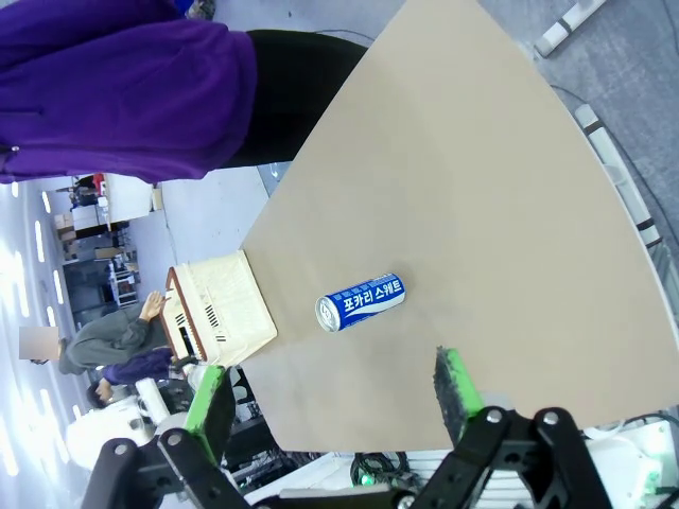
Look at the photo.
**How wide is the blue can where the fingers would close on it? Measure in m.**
About 0.049 m

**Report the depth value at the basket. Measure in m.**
About 0.904 m

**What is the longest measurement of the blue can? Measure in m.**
About 0.139 m

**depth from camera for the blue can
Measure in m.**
About 0.521 m

